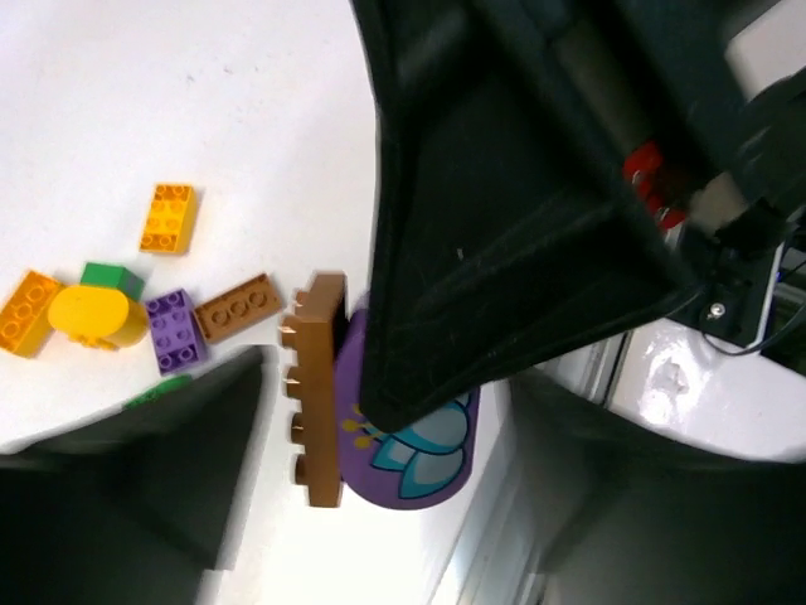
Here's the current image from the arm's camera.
To drag the yellow rounded brick seen at <98, 318> toward the middle of the image, which side of it do you hold, left or right?
Answer:
right
From the viewpoint of someone looking back toward the camera, is the yellow rounded brick seen at <98, 318> on their right or left?
Answer:
right
